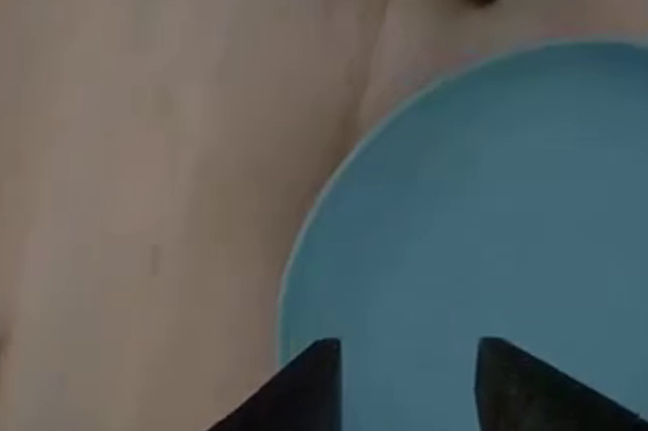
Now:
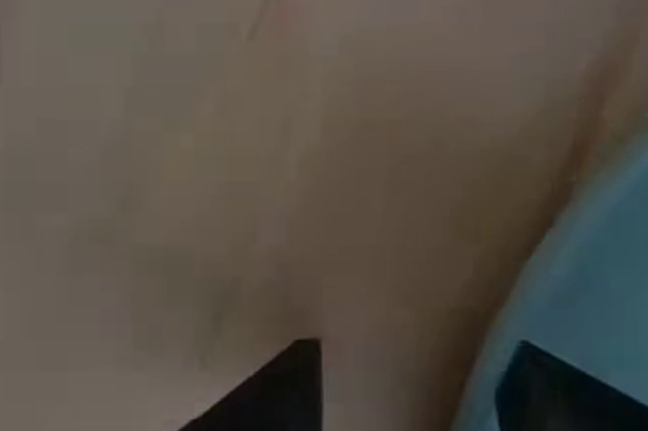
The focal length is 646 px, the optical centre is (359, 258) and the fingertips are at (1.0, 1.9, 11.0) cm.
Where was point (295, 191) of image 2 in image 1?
[184, 200]
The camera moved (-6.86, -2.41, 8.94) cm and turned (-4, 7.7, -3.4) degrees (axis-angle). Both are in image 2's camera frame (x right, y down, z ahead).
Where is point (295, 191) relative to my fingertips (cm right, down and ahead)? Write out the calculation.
Same point in image 1: (184, 200)
Lens distortion: small
Corrected for the turn = (184, 200) rotated by (4, -7.7, 3.4) degrees = (90, 137)
Disparity in x = 90 - 295 = -205 px
Pixels from centre = 90 - 359 = -269 px
Depth = (focal length × move right - pixels from centre × move ahead) / disparity = (646 × (-6.86) - (-269) × 8.94) / (-205) = (-4431.56 - (-2404.86)) / (-205) = -2026.7 / (-205) = 9.9 cm
Right of the camera = (x - centre x) × depth / focal length = (295 - 359) × 9.9 / 646 = -1.0 cm
Down from the camera = (y - centre y) × depth / focal length = (191 - 258) × 9.9 / 646 = -1.0 cm
Offset = (right, down, depth) - fingertips = (-1.0, -1.0, 9.9) - (1.0, 1.9, 11.0) = (-2.0, -2.9, -1.1) cm
Between the fingers? no
